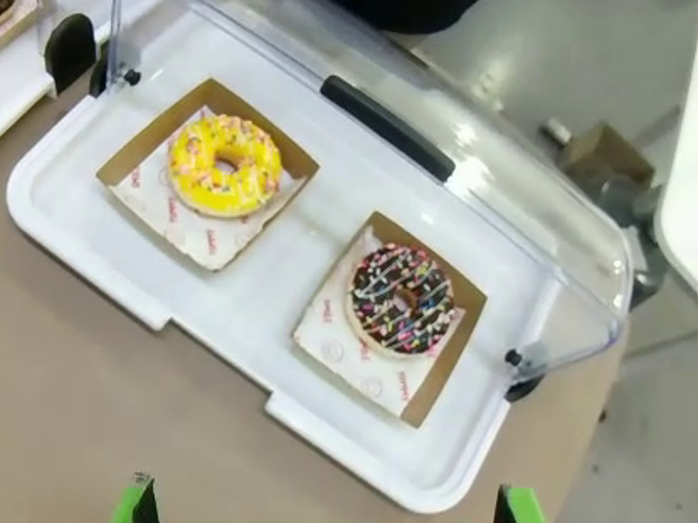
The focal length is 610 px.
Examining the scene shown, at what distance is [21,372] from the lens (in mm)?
416

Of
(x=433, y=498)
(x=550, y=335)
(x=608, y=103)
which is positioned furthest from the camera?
(x=608, y=103)

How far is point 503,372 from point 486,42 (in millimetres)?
1789

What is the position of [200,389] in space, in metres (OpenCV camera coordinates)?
(-0.116, 0.100, 0.463)

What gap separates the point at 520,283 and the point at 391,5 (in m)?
0.492

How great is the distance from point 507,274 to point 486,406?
0.139 metres

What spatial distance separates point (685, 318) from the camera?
180.8 cm

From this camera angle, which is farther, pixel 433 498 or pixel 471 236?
pixel 471 236

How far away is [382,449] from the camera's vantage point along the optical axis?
488 mm

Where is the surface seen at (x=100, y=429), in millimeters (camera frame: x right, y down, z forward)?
(-189, 126, 424)

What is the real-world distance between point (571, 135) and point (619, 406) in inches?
37.10

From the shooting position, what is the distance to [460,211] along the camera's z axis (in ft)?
1.982

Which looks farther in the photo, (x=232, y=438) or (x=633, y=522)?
(x=633, y=522)

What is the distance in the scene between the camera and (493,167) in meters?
0.398

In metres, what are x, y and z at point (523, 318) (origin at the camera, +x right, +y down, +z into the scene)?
(0.172, 0.053, 0.582)

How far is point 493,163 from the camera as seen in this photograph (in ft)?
1.311

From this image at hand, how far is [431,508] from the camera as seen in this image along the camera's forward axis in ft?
1.539

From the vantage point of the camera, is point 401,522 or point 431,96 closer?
point 431,96

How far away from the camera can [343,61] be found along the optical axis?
38.0 centimetres

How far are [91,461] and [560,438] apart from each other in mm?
438

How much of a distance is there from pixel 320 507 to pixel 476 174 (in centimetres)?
28.5

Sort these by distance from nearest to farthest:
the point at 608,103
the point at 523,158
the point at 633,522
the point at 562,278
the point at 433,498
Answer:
the point at 562,278
the point at 523,158
the point at 433,498
the point at 633,522
the point at 608,103

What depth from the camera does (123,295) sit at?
43.8 centimetres
